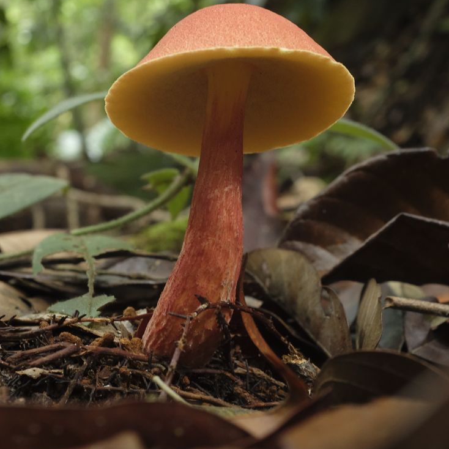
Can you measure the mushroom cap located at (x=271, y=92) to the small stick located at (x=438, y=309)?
0.083 m
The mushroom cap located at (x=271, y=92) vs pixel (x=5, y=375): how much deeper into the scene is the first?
0.063 m
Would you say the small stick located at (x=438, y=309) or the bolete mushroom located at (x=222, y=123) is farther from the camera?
the bolete mushroom
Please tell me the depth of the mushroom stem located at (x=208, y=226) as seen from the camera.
0.196 m
